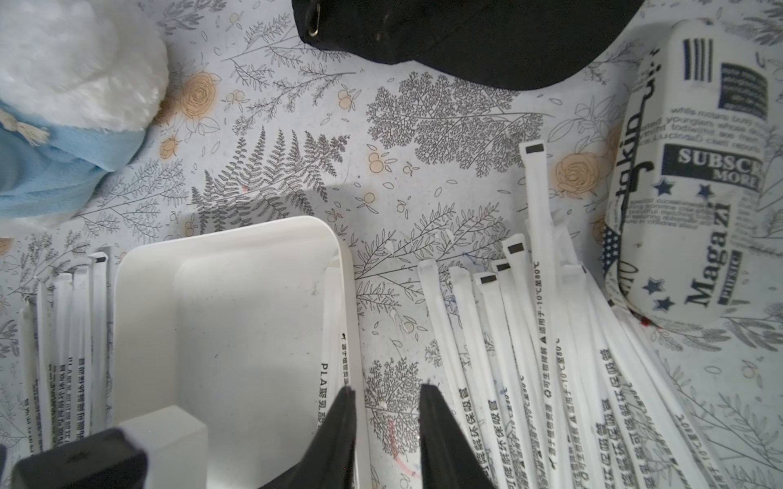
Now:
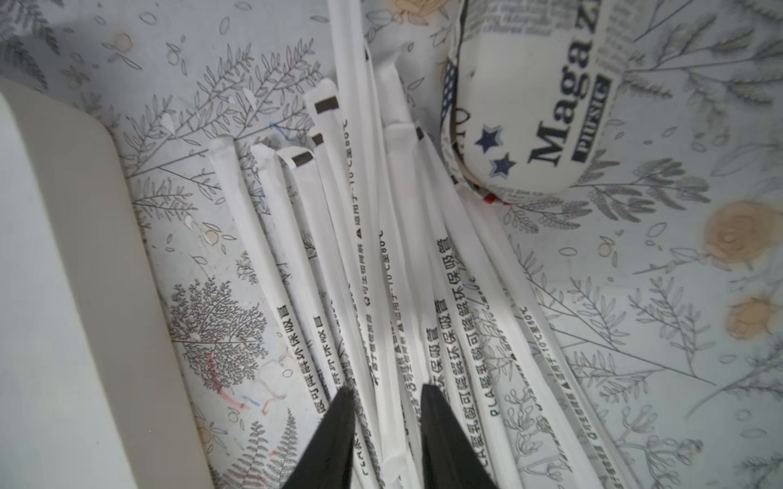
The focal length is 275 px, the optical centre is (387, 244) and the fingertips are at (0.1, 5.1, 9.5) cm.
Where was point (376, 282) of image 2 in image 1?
[555, 379]
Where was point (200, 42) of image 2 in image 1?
[420, 200]
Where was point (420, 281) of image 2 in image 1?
[589, 382]
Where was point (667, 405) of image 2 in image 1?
out of view
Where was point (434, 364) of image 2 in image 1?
[604, 457]
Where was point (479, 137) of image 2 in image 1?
[646, 284]
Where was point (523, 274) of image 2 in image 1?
[673, 385]
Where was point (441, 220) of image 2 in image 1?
[602, 334]
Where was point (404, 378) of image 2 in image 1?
[573, 467]
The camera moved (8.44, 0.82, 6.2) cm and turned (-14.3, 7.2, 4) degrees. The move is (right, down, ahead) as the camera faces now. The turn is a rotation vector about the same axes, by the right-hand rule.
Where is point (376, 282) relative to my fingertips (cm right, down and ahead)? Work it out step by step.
Match in image 1: (555, 379)
Lens distortion: small
Without the rotation = (555, 379) rotated by (14.3, -7.2, -4) degrees = (506, 287)
Parallax in x = 506 − 376 = 130 px
Pixels from centre = 506 − 387 = 119 px
Depth = (focal length × move right − pixels from centre × move ahead) / parallax = (275 × 8.44 − 119 × 6.2) / 130 = (2321 − 737.8) / 130 = 1583.2 / 130 = 12.2 cm
Right of the camera = (x − centre x) × depth / focal length = (376 − 387) × 12.2 / 275 = -0.5 cm
Down from the camera = (y − centre y) × depth / focal length = (282 − 244) × 12.2 / 275 = 1.7 cm
Offset = (right, down, depth) − fingertips = (-0.5, 1.7, 12.2) − (0.1, 5.1, 9.5) = (-0.6, -3.4, 2.7) cm
Between the fingers? no
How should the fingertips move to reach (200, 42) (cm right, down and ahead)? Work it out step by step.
Match in image 1: (420, 200)
Lens distortion: small
Without the rotation = (420, 200) rotated by (14.3, -7.2, -4) degrees = (380, 124)
Parallax in x = 380 − 200 = 180 px
Pixels from centre = 380 − 387 = -7 px
Depth = (focal length × move right − pixels from centre × move ahead) / parallax = (275 × 8.44 − (-7) × 6.2) / 180 = (2321 − (-43.4)) / 180 = 2364.4 / 180 = 13.1 cm
Right of the camera ≈ -8.9 cm
Down from the camera ≈ -9.0 cm
Offset = (right, down, depth) − fingertips = (-8.9, -9.0, 13.1) − (0.1, 5.1, 9.5) = (-9.0, -14.1, 3.6) cm
Between the fingers? no
